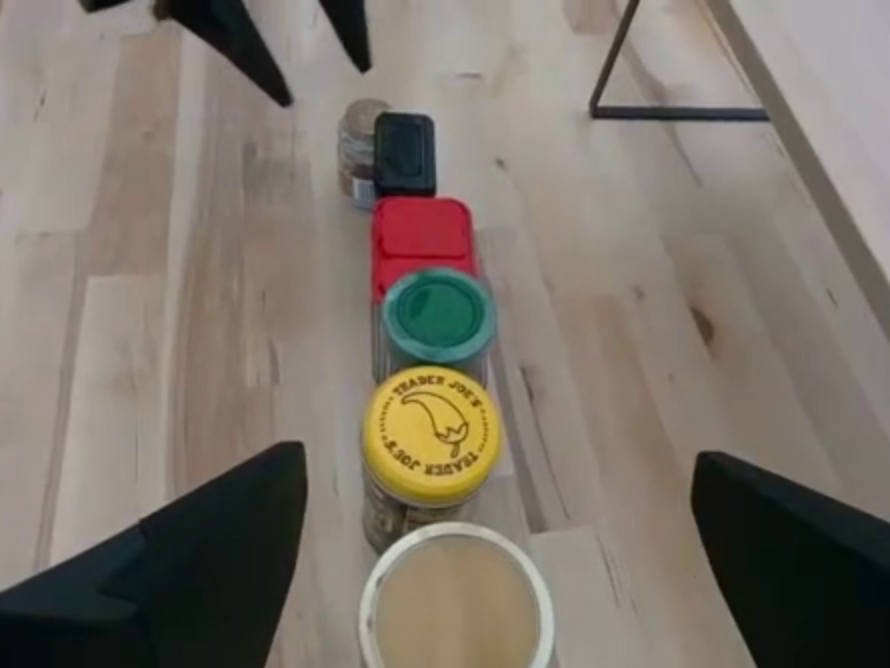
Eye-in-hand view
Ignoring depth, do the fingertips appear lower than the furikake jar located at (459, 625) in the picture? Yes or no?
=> No.
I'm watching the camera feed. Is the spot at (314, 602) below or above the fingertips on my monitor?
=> Below.
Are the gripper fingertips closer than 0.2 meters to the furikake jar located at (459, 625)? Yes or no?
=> Yes.
